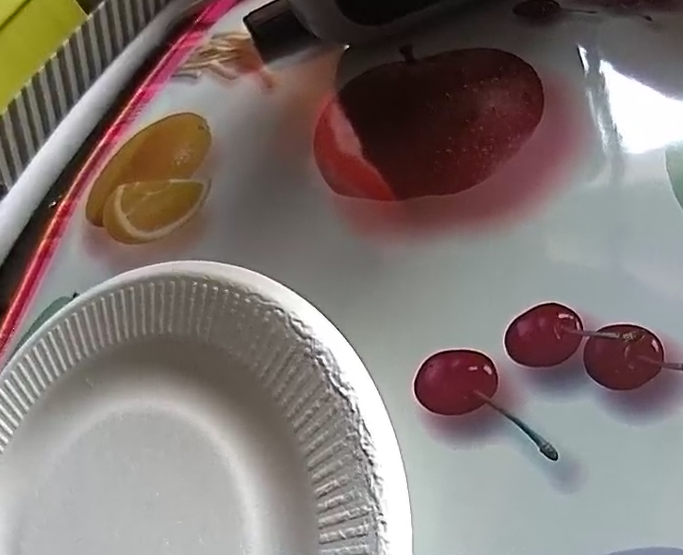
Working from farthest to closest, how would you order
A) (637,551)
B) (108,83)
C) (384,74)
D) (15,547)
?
(108,83), (384,74), (15,547), (637,551)

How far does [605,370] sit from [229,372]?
0.316 ft

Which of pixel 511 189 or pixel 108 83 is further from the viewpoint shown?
pixel 108 83

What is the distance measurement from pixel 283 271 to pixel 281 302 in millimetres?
37

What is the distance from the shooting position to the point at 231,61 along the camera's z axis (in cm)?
28.4

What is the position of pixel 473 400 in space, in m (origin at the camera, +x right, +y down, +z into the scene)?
(0.032, 0.029, 0.144)

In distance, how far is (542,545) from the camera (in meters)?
0.118

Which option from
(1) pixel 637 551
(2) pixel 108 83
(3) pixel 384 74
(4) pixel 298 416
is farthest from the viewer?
(2) pixel 108 83

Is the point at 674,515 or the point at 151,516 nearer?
the point at 674,515

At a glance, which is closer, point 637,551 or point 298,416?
point 637,551

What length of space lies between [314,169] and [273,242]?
0.032 meters

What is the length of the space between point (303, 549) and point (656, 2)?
23.6 cm

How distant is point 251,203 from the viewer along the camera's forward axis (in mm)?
217

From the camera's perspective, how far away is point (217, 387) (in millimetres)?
163

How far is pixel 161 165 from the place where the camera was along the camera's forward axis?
10.04 inches

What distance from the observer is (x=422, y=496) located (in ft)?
0.442

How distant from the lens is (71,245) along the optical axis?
9.83 inches

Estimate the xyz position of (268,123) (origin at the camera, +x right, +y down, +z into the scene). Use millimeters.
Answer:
(-29, -63, 242)

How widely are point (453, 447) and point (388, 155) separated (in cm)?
10.4

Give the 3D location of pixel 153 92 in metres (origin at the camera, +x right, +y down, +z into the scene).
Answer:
(-0.095, -0.099, 0.300)

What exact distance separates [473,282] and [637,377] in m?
0.051

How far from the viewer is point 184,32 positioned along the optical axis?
13.20 inches

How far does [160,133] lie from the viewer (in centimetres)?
27.1
